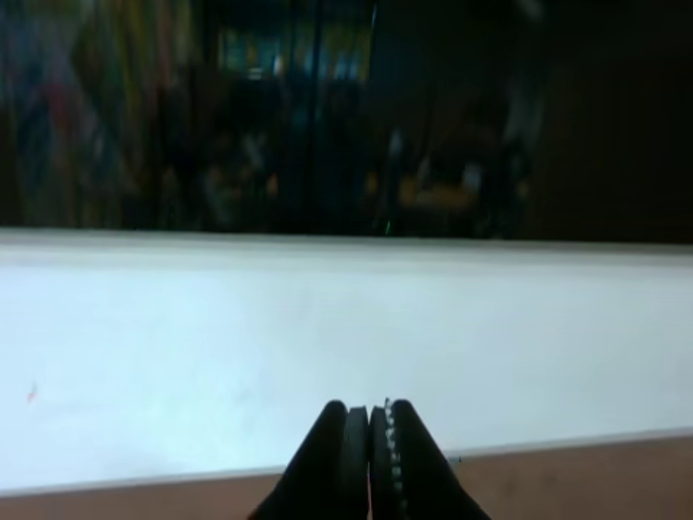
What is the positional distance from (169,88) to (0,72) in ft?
0.580

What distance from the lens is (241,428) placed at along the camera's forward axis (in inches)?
28.48

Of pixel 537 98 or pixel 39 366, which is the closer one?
pixel 39 366

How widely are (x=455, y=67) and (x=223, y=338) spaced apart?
500 millimetres

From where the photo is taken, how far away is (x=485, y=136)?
2.265 ft

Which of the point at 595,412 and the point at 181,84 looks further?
the point at 595,412

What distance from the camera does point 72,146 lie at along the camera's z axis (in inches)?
22.85

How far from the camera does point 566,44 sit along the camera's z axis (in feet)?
2.207

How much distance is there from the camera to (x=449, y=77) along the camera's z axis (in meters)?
0.651

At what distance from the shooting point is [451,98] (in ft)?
2.170

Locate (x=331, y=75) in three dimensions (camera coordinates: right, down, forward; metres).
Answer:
(-0.019, -0.242, 0.617)

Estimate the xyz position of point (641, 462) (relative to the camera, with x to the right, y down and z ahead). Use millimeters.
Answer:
(554, 381, 843)

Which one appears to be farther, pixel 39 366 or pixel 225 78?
pixel 39 366

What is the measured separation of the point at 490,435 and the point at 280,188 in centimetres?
57.1

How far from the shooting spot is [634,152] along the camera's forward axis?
0.757 m

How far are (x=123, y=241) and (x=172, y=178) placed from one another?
3.97 inches

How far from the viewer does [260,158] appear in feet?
2.072
